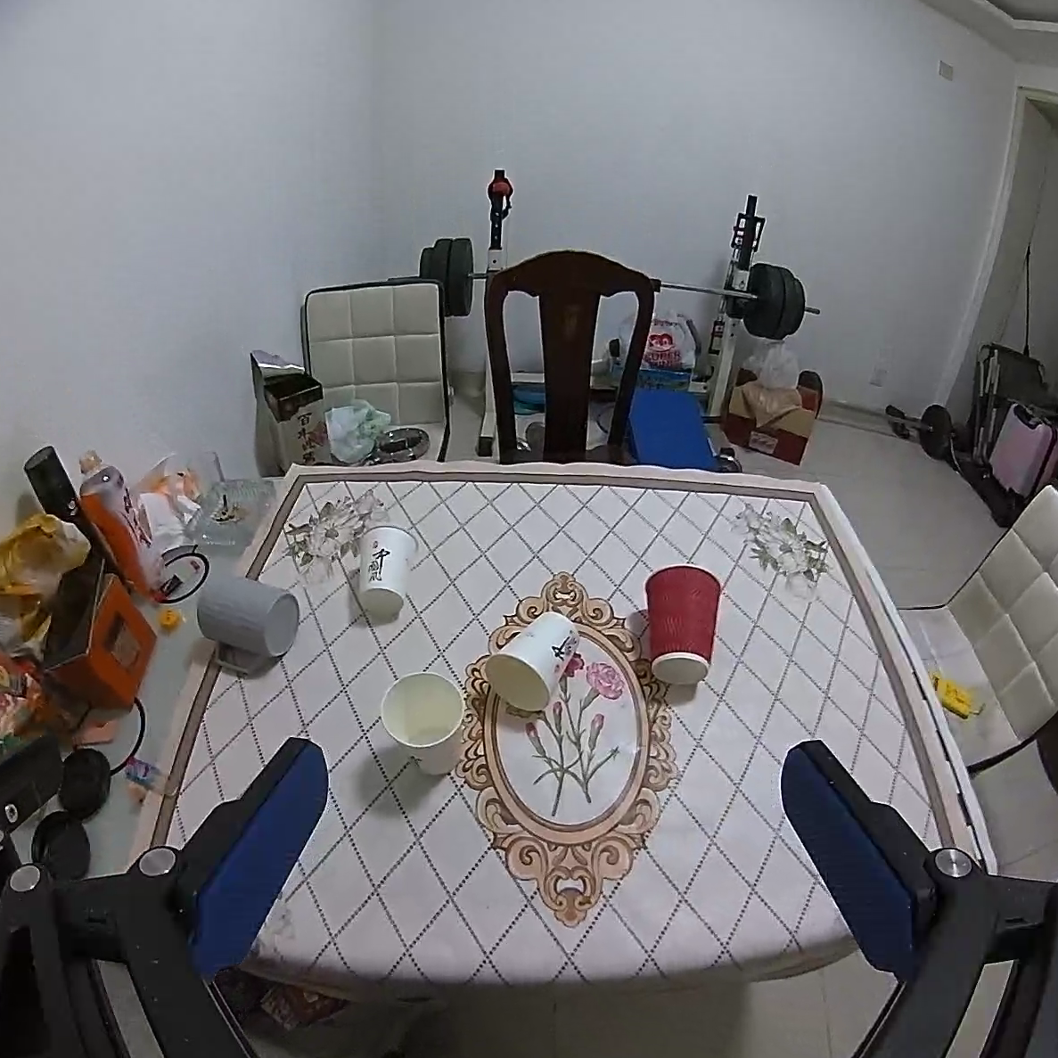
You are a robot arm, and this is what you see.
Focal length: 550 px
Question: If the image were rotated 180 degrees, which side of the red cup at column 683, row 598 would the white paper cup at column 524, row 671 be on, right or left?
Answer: right

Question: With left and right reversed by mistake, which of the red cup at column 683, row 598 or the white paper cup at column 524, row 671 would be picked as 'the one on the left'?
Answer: the red cup

